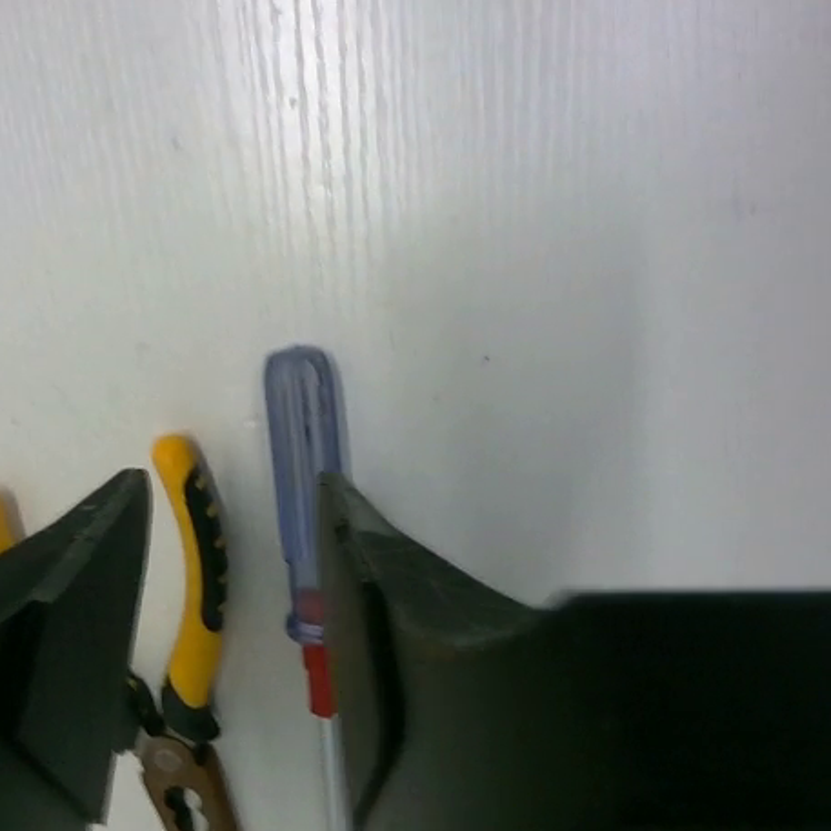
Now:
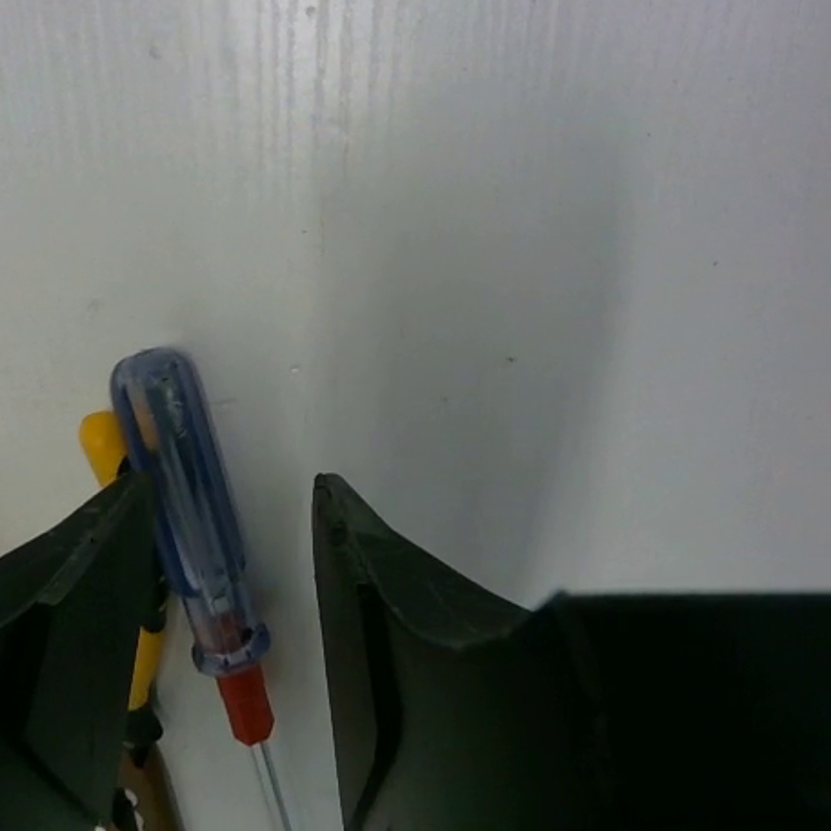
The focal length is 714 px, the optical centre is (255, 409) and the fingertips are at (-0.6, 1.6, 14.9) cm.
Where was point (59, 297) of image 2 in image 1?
[115, 345]
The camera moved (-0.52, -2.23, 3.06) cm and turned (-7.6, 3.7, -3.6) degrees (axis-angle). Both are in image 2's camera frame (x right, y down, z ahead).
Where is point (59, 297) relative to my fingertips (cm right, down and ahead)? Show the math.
Match in image 1: (115, 345)
Lens distortion: small
With the camera's turn undone = (115, 345) rotated by (7.6, -3.7, 3.6) degrees = (70, 236)
Shift in y = 236 - 297 = -61 px
Pixels from centre = 236 - 409 = -173 px
Depth = (focal length · move down - pixels from centre · move ahead) / shift = (714 · (-2.23) - (-173) · 3.06) / (-61) = (-1592.22 - (-529.38)) / (-61) = -1062.84 / (-61) = 17.4 cm
Right of the camera = (x - centre x) · depth / focal length = (59 - 255) · 17.4 / 714 = -4.8 cm
Down from the camera = (y - centre y) · depth / focal length = (297 - 409) · 17.4 / 714 = -2.7 cm
Offset = (right, down, depth) - fingertips = (-4.8, -2.7, 17.4) - (-0.6, 1.6, 14.9) = (-4.2, -4.3, 2.5) cm
Would the fingertips close on that exact spot? no
